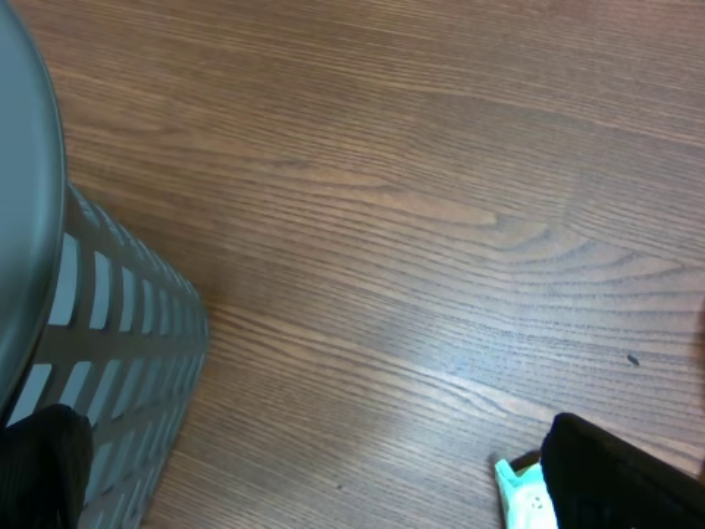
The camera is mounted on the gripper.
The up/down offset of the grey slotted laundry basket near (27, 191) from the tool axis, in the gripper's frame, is 4.7 cm up.
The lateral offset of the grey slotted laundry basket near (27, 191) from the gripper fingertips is 5.1 cm left.
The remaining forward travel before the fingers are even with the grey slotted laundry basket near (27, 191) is 1.2 cm.
